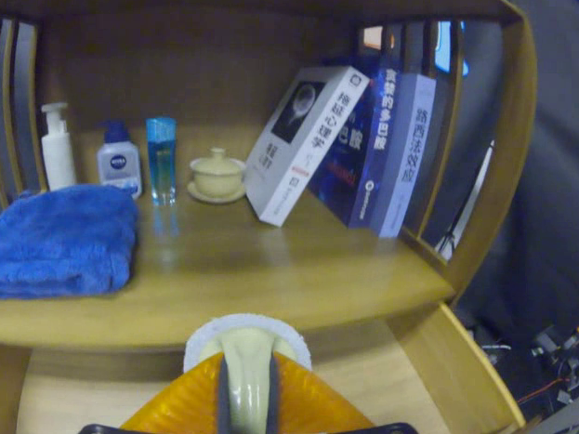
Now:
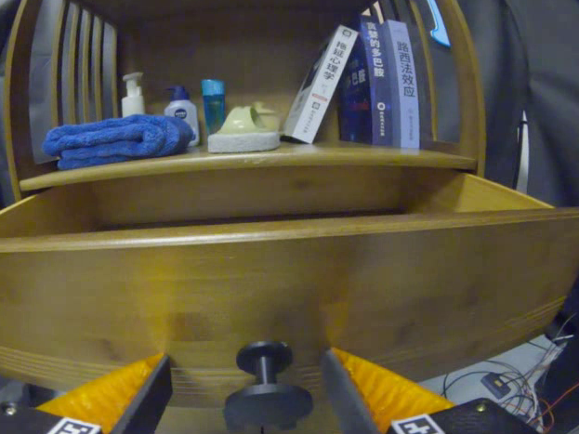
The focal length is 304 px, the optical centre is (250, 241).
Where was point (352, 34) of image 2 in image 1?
[362, 83]
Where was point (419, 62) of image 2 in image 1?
[432, 136]
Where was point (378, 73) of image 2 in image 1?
[379, 144]
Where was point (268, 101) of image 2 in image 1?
[226, 143]
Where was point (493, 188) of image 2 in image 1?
[462, 340]
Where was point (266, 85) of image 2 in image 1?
[225, 114]
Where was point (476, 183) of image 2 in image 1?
[449, 331]
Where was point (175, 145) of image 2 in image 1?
[124, 282]
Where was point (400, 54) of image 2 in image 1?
[415, 126]
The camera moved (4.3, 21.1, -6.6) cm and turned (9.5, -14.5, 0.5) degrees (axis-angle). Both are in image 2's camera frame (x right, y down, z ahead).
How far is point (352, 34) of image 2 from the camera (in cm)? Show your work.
Match in image 1: (362, 83)
Lens distortion: too large to triangulate
Depth by eye ≈ 35.6 cm
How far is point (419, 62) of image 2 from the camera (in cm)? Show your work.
Match in image 1: (432, 136)
Lens distortion: too large to triangulate
Depth by eye ≈ 32.1 cm
